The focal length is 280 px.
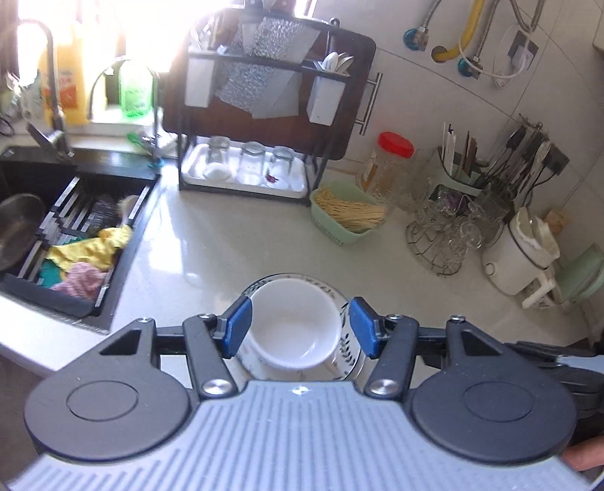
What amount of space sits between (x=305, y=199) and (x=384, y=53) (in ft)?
1.276

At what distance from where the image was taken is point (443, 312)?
0.533 m

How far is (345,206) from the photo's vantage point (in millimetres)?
565

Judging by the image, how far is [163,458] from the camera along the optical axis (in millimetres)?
35

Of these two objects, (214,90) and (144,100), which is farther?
(144,100)

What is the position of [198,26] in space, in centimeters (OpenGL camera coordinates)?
(-17.2, 35.5, -35.5)

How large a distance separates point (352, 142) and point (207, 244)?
17.16 inches

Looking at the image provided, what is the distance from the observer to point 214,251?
0.490 meters

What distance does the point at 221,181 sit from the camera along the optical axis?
0.591m

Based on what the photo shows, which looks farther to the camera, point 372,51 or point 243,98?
point 372,51

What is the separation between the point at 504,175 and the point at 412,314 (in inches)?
22.54

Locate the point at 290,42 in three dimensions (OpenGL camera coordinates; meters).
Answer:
(-0.017, 0.315, -0.379)

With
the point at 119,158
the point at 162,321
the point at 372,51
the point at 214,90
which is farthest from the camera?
the point at 119,158

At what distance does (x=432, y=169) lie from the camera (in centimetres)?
66.6

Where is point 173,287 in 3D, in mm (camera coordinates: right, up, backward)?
(-205, -79, -421)

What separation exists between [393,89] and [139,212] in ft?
2.053

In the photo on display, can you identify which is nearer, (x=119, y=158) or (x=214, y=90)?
(x=214, y=90)

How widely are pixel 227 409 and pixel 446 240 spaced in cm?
60.7

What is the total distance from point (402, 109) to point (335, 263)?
41.4 centimetres

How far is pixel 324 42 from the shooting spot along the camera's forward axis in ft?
1.371

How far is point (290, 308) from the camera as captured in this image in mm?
383

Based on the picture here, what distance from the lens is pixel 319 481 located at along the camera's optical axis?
3.4 cm

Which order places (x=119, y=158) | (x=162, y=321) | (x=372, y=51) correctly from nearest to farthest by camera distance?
(x=162, y=321) → (x=372, y=51) → (x=119, y=158)
